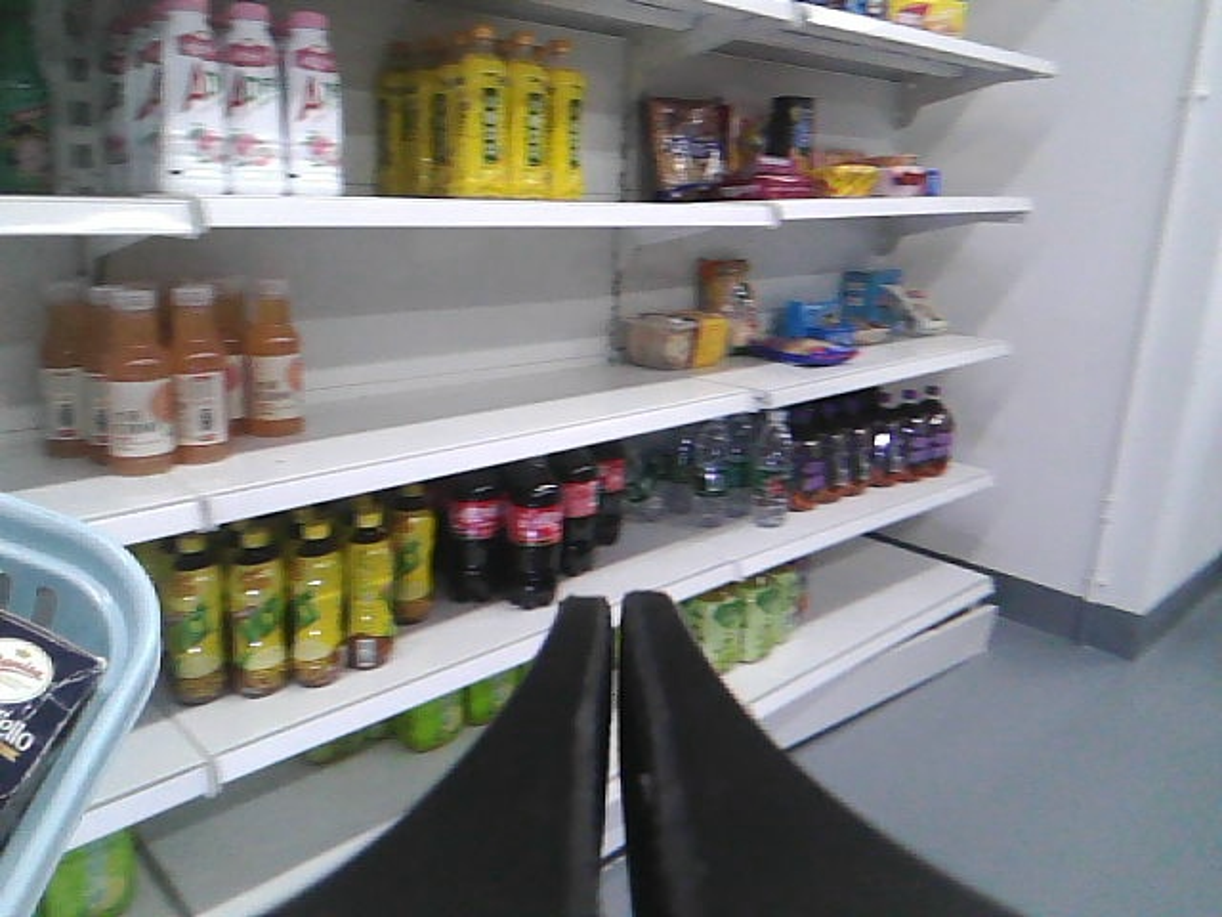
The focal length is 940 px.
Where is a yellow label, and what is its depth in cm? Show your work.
Position in the image: (371, 562)
Endpoints: (371, 545), (371, 635)
Size in pixels = 635 - 545 = 90 px
Physical size: about 11.8 cm
Depth = focal length * physical size / size in pixels = 940 * 11.8 / 90 = 123.2 cm
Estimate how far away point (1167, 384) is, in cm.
215.2
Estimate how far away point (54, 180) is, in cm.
104.4
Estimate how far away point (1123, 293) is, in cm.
218.3
